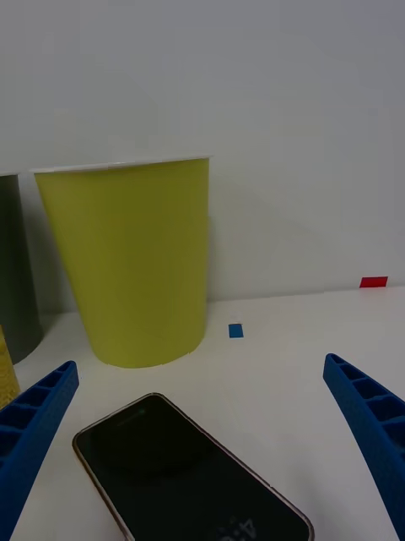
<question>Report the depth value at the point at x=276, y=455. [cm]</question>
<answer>Measured from the camera, the point at x=276, y=455 is 26.5 cm away.</answer>
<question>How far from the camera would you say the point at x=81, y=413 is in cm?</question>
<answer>Along the camera's viewing axis, the point at x=81, y=413 is 32.6 cm out.</answer>
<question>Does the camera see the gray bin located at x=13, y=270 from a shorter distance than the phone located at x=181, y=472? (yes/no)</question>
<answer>no</answer>
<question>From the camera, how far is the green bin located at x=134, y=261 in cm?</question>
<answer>Seen from the camera, the green bin located at x=134, y=261 lies at a depth of 34.2 cm.</answer>
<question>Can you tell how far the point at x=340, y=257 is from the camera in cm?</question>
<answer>The camera is separated from the point at x=340, y=257 by 53.6 cm.</answer>
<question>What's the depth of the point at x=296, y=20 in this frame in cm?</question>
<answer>Relative to the camera, the point at x=296, y=20 sits at a depth of 41.6 cm.</answer>
